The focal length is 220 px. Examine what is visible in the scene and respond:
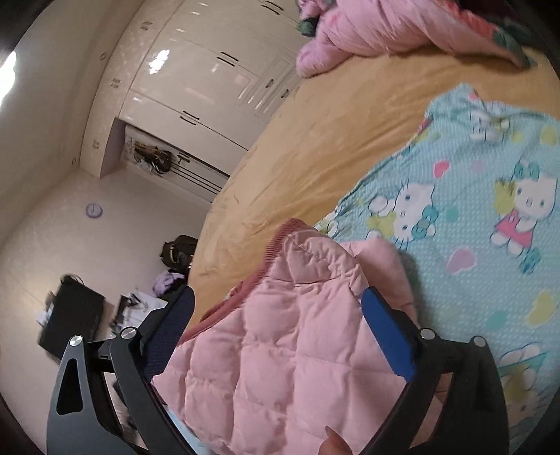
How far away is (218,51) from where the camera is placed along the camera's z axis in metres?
1.594

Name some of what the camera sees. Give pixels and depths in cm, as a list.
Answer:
- round lilac wall clock (94, 210): 195.0 cm

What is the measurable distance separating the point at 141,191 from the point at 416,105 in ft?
11.109

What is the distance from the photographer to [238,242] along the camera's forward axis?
76.5 centimetres

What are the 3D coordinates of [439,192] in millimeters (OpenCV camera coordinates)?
(208, -49, 217)

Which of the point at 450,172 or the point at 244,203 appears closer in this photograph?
the point at 450,172

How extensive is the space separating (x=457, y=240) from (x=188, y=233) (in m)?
3.084

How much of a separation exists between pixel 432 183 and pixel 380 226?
0.328ft

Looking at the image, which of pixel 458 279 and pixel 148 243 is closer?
pixel 458 279

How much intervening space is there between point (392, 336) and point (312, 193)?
0.436m

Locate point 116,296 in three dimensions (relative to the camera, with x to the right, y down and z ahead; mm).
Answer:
(-1598, 658, 1599)

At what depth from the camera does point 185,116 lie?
2020 millimetres

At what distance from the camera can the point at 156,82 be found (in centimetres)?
167.9

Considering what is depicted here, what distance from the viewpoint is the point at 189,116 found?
6.641ft

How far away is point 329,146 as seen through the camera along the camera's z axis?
52.4cm

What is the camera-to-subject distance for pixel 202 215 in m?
3.343

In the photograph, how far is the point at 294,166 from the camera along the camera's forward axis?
657 millimetres
